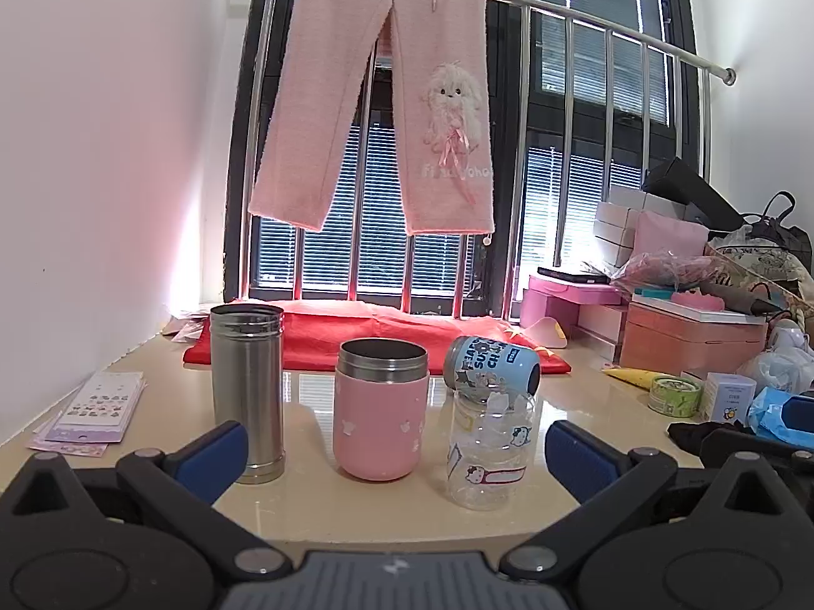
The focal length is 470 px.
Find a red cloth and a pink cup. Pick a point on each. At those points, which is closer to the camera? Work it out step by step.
Red cloth: at (318, 328), depth: about 83.7 cm
Pink cup: at (380, 378), depth: about 36.9 cm
Depths: 36.9 < 83.7
Answer: pink cup
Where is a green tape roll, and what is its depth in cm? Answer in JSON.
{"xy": [672, 395], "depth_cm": 56.7}
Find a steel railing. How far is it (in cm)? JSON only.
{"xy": [706, 68], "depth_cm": 111.6}
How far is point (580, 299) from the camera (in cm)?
93.2
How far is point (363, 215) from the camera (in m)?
1.09
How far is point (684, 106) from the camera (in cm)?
118.6
